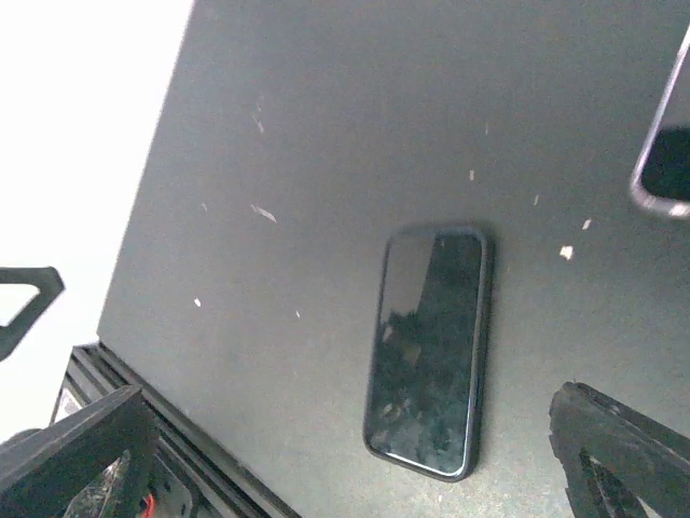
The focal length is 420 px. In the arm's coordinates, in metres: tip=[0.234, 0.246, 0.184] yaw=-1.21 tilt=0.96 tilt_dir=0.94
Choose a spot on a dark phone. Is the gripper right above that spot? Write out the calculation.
Dark phone: pixel (429, 342)
Going straight down, the gripper lands at: (549, 398)
Error right in the picture ≈ -0.068 m
Error up in the picture ≈ 0.034 m
Picture right, in the arm's axes = (cos(yaw), sin(yaw)) = (cos(-1.21), sin(-1.21)) = (0.353, -0.936)
Picture up, in the arm's axes = (-sin(yaw), cos(yaw)) = (0.936, 0.353)
Move = error right × picture right + error up × picture up = -0.068 × (0.353, -0.936) + 0.034 × (0.936, 0.353) = (0.008, 0.076) m
New position = tip + move = (0.234, 0.246) + (0.008, 0.076) = (0.242, 0.322) m
Length of the move = √(0.008² + 0.076²) = 0.076 m
Lined up (within 0.02 m)? 0.076 ≥ 0.02, so no
